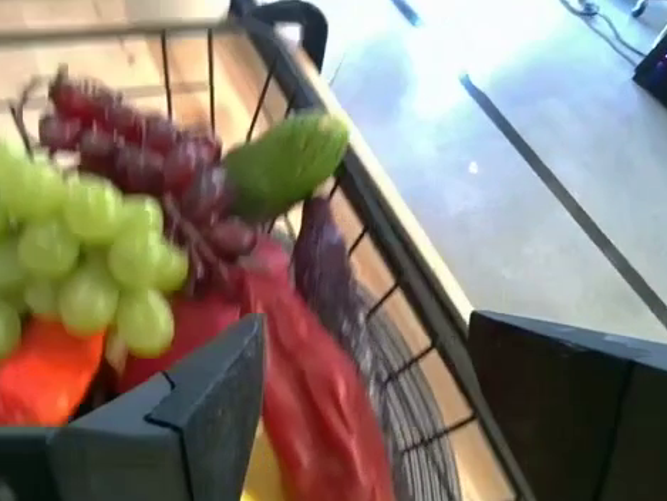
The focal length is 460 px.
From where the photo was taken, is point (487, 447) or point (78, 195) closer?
point (78, 195)

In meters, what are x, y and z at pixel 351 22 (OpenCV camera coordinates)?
(0.089, -1.115, 2.237)

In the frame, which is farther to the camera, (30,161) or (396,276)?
(396,276)

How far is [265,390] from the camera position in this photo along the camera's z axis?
0.16 meters

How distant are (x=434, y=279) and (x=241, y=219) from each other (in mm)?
170

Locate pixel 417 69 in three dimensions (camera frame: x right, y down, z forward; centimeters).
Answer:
(39.0, -84.5, 214.1)

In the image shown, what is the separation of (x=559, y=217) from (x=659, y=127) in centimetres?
104.1

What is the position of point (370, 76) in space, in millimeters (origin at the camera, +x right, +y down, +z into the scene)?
(162, -770, 2029)

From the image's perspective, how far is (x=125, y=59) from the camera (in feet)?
1.32

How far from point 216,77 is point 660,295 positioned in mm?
1861

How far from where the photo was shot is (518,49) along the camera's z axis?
95.92 inches

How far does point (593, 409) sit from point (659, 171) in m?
2.55

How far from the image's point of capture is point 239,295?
19.2cm

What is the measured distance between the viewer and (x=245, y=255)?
0.640 feet

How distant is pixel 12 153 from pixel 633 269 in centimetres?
202.1

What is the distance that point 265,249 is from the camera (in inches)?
7.88

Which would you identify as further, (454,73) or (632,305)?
(454,73)

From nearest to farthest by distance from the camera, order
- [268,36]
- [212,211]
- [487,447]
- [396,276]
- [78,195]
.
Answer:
[78,195]
[212,211]
[487,447]
[396,276]
[268,36]

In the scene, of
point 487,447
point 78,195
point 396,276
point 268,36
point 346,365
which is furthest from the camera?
point 268,36

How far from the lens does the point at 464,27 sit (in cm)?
243.7

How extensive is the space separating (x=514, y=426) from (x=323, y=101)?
1.205ft

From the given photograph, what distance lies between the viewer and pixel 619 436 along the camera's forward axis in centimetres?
5.8

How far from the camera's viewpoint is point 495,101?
2135 millimetres
